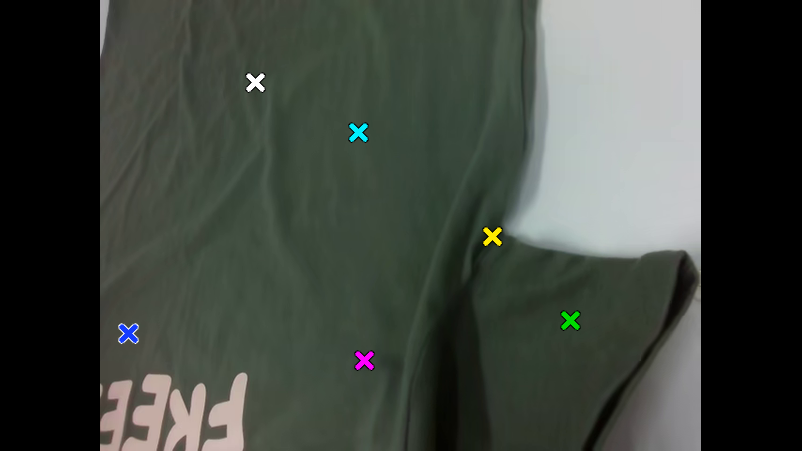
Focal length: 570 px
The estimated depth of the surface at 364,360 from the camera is 10.8 inches.
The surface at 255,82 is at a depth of 17.0 inches.
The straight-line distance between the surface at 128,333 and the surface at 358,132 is 8.8 inches.
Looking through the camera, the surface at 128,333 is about 16.0 inches away.
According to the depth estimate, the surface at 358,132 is 13.4 inches from the camera.
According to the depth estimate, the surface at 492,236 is 10.2 inches from the camera.
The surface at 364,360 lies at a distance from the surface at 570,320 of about 4.0 inches.
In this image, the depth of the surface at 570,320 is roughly 8.9 inches.
